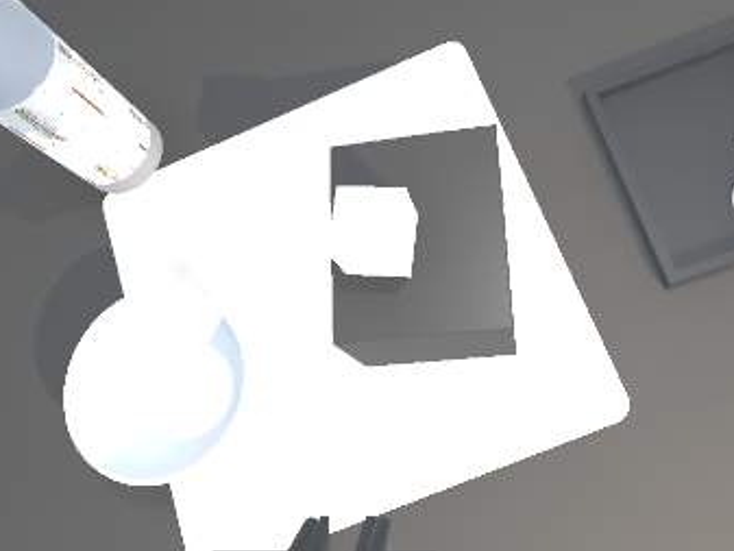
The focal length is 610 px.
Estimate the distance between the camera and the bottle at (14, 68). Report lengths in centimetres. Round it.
36
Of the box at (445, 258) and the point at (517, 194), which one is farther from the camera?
point at (517, 194)
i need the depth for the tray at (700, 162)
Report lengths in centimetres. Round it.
36
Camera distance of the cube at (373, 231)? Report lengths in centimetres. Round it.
29
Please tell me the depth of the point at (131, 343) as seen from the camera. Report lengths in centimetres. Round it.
41
